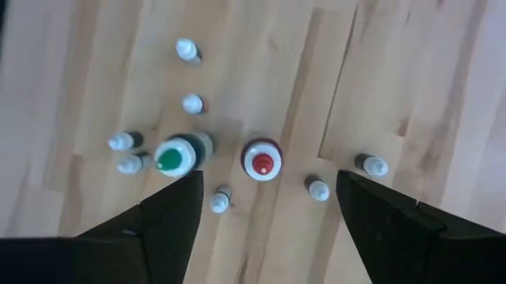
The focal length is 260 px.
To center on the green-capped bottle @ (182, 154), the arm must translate left.
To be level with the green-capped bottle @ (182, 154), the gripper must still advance 0.075 m.
